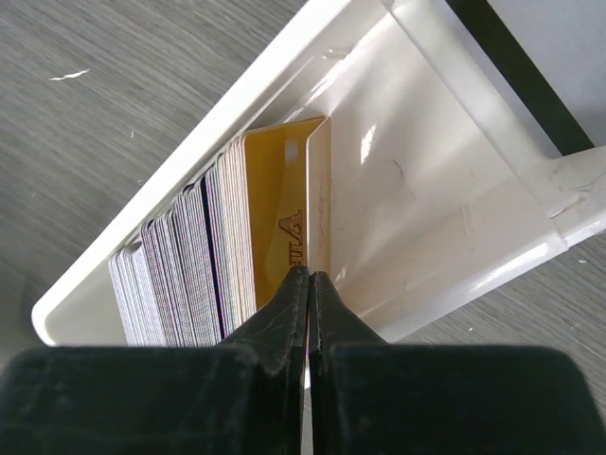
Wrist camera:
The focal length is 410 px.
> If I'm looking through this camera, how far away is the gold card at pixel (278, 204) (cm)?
around 15.1 centimeters
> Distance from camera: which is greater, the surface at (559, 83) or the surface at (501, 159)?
the surface at (501, 159)
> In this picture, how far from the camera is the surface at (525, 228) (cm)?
around 12.4 centimeters
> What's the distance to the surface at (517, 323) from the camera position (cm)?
around 19.1 centimeters
